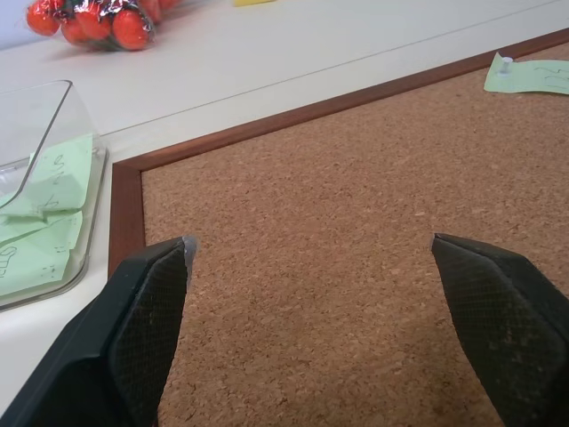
1. Estimate the camera's range to point <222, 109>. No need to be exact. Tell me briefly.
30 cm from the camera.
2. Point <309, 412> — depth? No need to be exact. Answer in a sentence.
It's 11 cm away.
3. Work out how far point <434, 34> is from the camera's viewpoint. No need to be exact. Tell me briefly.
About 35 cm.
4. Camera distance of point <381, 149>? No need to be exact. Tell me briefly.
Somewhere near 20 cm.
